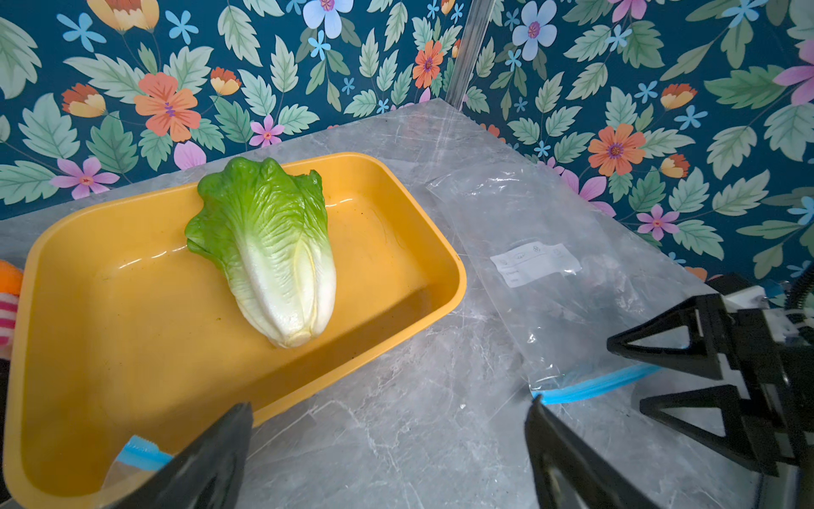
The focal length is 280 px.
Toward the cabbage, the yellow tray @ (140, 352) must move in the image in this vertical direction: up.
To be horizontally centred in the photo, the yellow tray @ (140, 352) would need to move right.
To be horizontally centred in the photo, the cabbage would need to move right.
